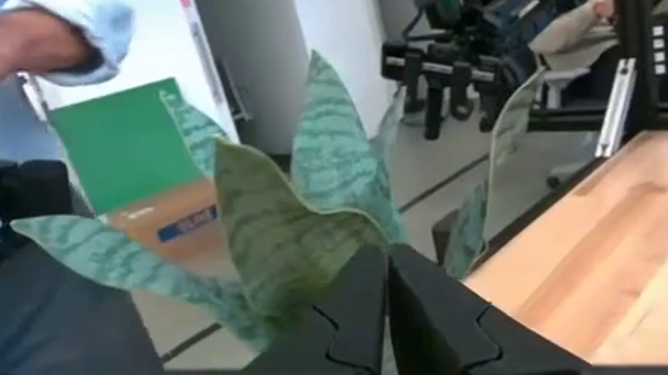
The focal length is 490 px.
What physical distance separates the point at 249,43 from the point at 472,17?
293.2cm

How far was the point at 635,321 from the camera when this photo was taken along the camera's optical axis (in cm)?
34.5

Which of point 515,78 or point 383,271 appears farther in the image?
point 515,78

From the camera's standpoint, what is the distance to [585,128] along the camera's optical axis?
0.74 metres

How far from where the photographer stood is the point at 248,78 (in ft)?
11.94

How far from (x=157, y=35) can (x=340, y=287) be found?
2670mm

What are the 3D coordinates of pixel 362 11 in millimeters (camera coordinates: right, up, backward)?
(208, 1285, -3583)

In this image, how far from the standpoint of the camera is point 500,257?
478 mm

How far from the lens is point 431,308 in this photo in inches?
2.89

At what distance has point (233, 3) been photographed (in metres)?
3.46

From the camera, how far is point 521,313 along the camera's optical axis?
387mm

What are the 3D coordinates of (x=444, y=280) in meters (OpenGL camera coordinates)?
(0.019, -0.016, -0.084)

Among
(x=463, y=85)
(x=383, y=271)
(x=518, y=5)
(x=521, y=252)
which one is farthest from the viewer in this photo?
(x=518, y=5)

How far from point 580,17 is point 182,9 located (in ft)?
7.10

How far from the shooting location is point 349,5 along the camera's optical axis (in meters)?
3.51

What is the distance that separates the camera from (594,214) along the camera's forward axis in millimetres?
505

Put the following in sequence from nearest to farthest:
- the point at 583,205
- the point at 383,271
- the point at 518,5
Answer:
the point at 383,271, the point at 583,205, the point at 518,5

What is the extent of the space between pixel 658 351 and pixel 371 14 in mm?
3617

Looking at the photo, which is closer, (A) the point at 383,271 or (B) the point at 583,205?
(A) the point at 383,271

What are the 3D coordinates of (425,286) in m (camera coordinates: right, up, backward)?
(0.015, -0.016, -0.082)

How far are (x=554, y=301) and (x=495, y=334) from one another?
1.204 ft

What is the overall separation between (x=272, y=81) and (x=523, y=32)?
9.303ft

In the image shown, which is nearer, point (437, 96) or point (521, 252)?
point (521, 252)
